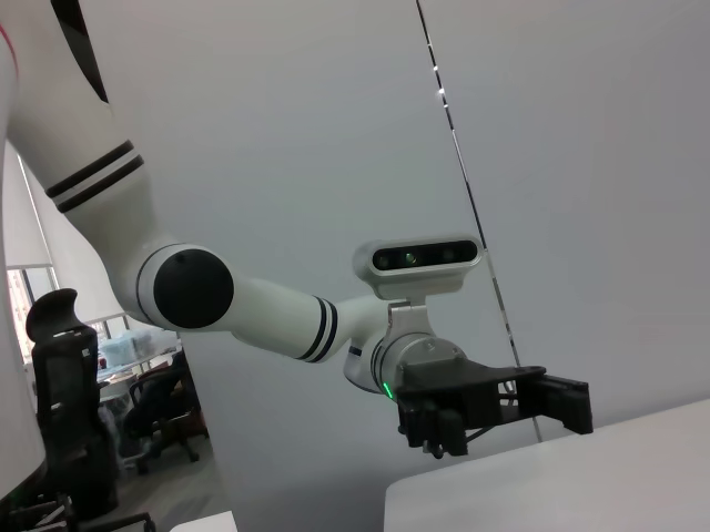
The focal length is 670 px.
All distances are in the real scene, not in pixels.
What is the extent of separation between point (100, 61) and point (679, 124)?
0.710 meters

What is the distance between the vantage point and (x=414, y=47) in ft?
2.671

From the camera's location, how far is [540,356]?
2.744 ft

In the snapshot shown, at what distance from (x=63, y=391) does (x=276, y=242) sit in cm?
156.3

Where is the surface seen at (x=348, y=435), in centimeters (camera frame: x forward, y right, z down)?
(85.5, -1.7, 21.3)

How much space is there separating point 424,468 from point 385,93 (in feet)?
1.542

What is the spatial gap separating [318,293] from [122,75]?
36.5 centimetres

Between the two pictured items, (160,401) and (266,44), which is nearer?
(266,44)

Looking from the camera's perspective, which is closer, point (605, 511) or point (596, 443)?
point (605, 511)

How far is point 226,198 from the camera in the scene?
2.785 ft

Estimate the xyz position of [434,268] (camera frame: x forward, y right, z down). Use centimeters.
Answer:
(51.5, 5.5, 0.1)

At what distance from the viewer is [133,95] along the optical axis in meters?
0.846

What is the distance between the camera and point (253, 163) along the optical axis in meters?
0.844

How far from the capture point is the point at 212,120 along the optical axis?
84.3cm

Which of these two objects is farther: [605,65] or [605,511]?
[605,65]

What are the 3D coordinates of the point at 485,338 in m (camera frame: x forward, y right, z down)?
(0.838, 0.153, 0.089)

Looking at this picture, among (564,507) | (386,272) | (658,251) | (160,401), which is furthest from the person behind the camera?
(160,401)

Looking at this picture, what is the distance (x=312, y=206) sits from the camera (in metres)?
0.842

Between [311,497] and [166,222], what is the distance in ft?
1.297

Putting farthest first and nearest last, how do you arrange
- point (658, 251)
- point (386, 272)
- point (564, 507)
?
point (658, 251) → point (564, 507) → point (386, 272)

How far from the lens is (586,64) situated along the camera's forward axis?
80.4 cm

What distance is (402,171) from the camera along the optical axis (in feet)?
2.717

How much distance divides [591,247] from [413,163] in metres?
0.240
